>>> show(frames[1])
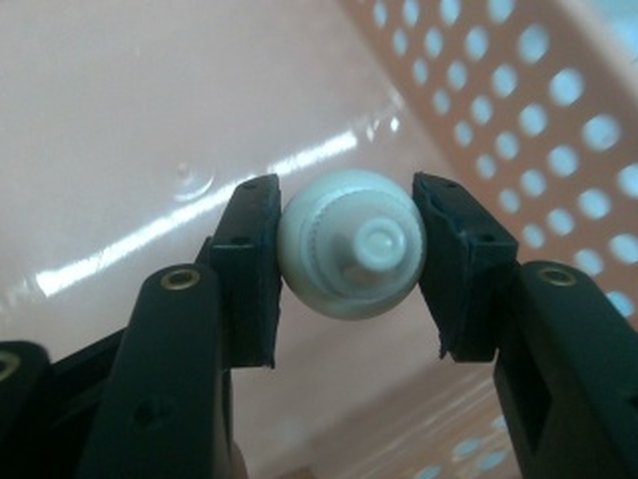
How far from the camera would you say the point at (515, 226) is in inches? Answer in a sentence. From the lens, the point at (515, 226) is about 6.2 inches away.
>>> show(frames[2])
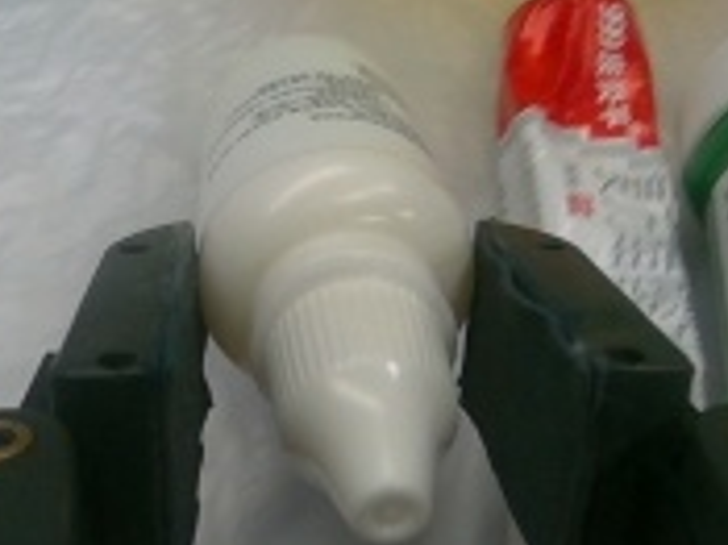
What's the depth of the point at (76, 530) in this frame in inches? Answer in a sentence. Relative to the camera, the point at (76, 530) sits at a depth of 2.5 inches.
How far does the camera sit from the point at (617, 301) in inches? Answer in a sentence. The point at (617, 301) is at a depth of 3.6 inches.
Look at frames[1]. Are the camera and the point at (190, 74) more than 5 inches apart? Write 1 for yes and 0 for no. 1
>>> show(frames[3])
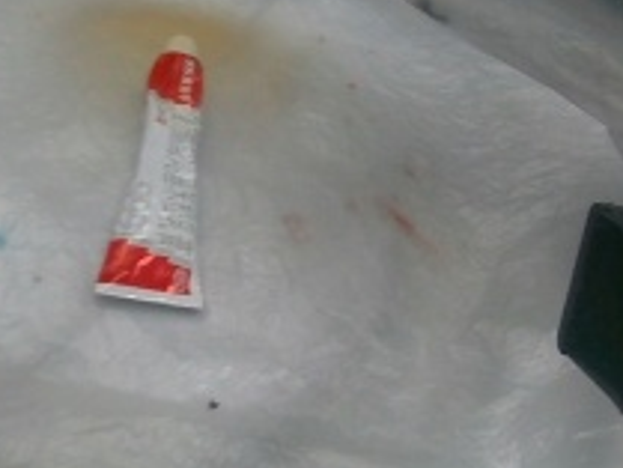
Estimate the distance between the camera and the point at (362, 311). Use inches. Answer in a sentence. From where the picture was taken, the point at (362, 311) is about 8.8 inches away.
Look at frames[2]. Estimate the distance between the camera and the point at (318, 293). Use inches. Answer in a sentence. Relative to the camera, the point at (318, 293) sits at a depth of 3.7 inches.
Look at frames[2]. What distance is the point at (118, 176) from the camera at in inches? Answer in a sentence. In camera coordinates, the point at (118, 176) has a depth of 5.8 inches.
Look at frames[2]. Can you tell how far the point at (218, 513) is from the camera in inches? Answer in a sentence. The distance from the camera to the point at (218, 513) comes out to 4.6 inches.
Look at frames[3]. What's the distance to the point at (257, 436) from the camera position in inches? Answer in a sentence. The camera sees the point at (257, 436) at a depth of 7.2 inches.
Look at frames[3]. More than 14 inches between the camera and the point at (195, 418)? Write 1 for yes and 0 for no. 0
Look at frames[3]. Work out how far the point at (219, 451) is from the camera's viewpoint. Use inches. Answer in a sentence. The distance from the camera to the point at (219, 451) is 6.9 inches.
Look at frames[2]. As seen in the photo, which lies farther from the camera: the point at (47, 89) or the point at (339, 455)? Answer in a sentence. Out of the point at (47, 89) and the point at (339, 455), the one further from the camera is the point at (47, 89).
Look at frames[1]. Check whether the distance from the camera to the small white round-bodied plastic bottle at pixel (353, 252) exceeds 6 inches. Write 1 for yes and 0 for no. 0
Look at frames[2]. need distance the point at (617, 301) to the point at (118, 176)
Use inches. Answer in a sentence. The point at (118, 176) lies at a distance from the point at (617, 301) of about 3.5 inches.
